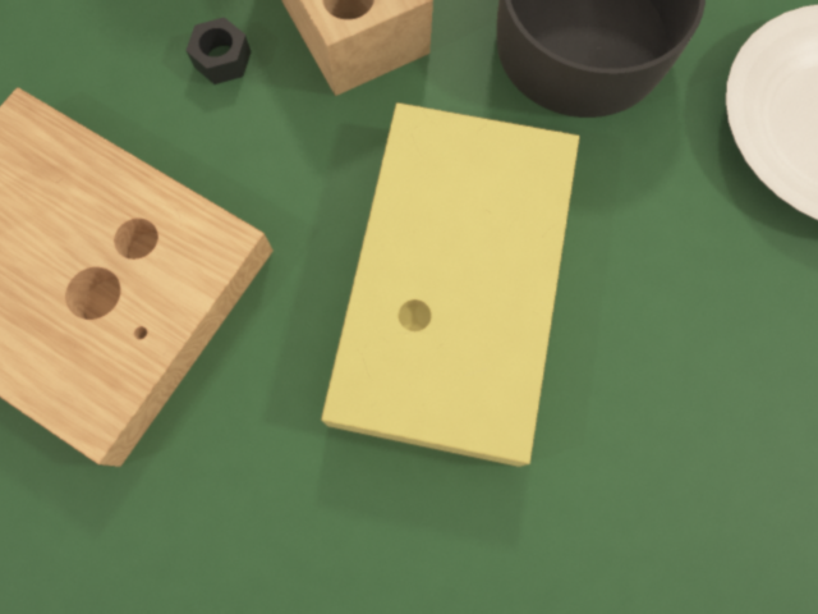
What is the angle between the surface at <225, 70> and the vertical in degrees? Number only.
1
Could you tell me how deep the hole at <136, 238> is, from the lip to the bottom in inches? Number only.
0.8
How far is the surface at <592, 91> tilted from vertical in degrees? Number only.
2
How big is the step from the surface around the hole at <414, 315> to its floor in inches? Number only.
0.3
